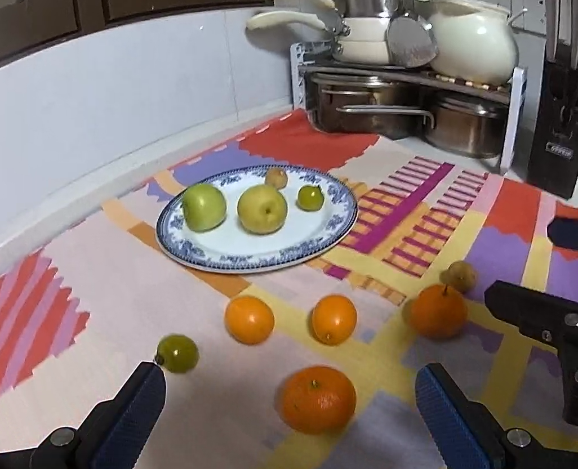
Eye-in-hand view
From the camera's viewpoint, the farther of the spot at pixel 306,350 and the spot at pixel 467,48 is the spot at pixel 467,48.
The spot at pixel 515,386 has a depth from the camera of 178 millimetres.
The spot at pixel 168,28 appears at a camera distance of 418 millimetres.
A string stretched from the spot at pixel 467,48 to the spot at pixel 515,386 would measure 428 millimetres.
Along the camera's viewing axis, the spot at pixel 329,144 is 555 millimetres out.
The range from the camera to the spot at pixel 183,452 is 170 millimetres.
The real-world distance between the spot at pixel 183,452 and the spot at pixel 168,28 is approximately 510 millimetres.
